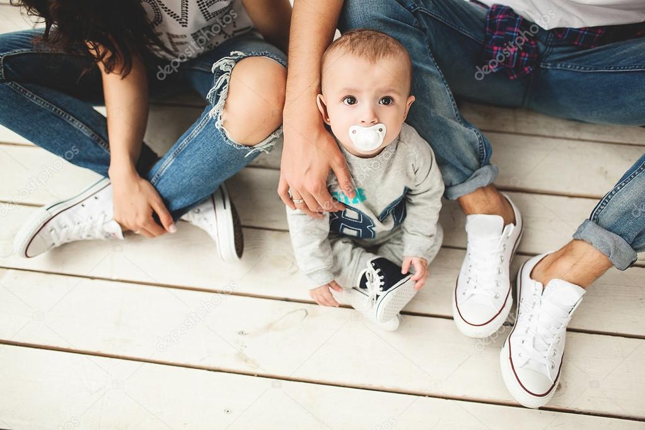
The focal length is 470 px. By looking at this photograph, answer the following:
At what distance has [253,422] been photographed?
2.96 feet

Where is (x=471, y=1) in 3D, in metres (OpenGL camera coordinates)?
(0.31, 0.45, -0.98)

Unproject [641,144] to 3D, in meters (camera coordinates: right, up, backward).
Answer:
(0.75, 0.17, -1.10)

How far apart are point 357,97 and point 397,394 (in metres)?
0.57

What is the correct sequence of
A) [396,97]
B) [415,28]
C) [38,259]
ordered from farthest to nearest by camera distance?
[38,259] → [415,28] → [396,97]

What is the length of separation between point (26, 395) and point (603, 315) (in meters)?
1.18

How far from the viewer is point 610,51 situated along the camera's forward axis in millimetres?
892

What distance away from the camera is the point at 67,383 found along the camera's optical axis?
0.94 metres

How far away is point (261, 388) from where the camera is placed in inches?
36.4

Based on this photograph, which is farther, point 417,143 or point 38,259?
point 38,259

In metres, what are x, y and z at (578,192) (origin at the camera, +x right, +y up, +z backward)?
(0.58, 0.05, -1.07)

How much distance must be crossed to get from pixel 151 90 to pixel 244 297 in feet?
1.64

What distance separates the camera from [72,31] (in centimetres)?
75

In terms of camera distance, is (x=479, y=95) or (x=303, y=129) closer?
(x=303, y=129)

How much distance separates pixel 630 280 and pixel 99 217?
3.65ft

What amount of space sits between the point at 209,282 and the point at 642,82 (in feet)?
3.04

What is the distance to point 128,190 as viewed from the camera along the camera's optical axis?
2.94 feet

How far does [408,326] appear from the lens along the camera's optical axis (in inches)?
37.9

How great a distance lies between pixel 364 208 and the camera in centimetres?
84

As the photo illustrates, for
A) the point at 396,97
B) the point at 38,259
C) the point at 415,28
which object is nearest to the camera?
the point at 396,97

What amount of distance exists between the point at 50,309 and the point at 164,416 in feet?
1.12

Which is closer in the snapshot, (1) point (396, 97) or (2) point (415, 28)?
(1) point (396, 97)

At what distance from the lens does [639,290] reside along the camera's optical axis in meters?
0.97
